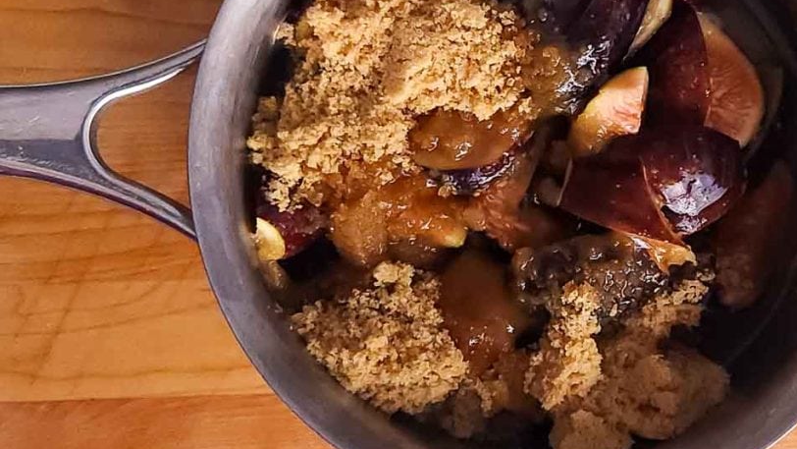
Prompt: The fig jam mixture near 516,168 closer than 24 centimetres to the lens? Answer yes or no.
Response: No.

Prompt: Depth reading at the saucepan rim near 239,247?
Response: 35.3 centimetres.

Prompt: how far is it the fig jam mixture near 516,168 to the purple fig skin near 658,182
Response: 3.4 centimetres.

